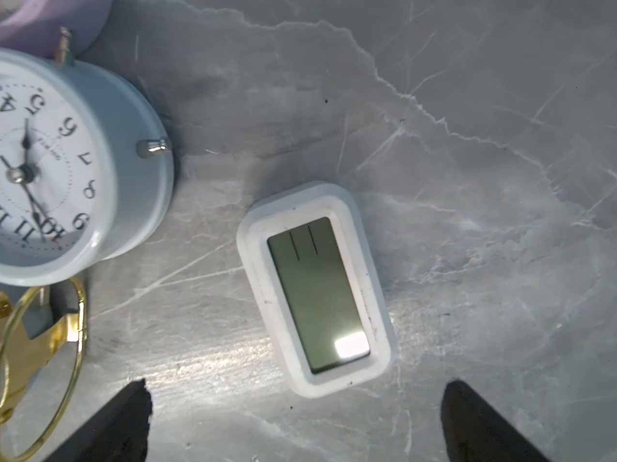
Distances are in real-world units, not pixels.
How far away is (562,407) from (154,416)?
235mm

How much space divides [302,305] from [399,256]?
0.200 ft

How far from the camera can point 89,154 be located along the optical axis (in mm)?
119

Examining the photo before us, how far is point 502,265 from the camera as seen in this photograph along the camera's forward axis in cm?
17.9

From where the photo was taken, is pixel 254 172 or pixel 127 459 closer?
pixel 127 459

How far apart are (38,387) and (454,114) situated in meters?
0.262

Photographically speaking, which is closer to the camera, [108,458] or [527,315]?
[108,458]

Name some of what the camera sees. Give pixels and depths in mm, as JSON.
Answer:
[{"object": "pale blue round clock", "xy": [37, 166], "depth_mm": 121}, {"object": "small white digital clock", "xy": [316, 290], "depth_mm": 146}, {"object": "grey table", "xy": [546, 131], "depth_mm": 166}]

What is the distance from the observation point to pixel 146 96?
152 mm

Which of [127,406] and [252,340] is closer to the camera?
[127,406]

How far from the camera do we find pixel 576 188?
0.172 meters

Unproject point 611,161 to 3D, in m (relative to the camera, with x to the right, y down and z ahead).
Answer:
(0.154, -0.034, 0.170)

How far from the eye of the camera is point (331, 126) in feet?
0.525

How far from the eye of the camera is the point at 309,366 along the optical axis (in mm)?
153

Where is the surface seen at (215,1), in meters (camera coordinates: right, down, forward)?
(-0.044, -0.100, 0.145)

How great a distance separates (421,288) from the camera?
180 mm

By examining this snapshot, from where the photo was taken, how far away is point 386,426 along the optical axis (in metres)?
0.196

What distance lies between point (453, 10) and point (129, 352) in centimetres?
23.3
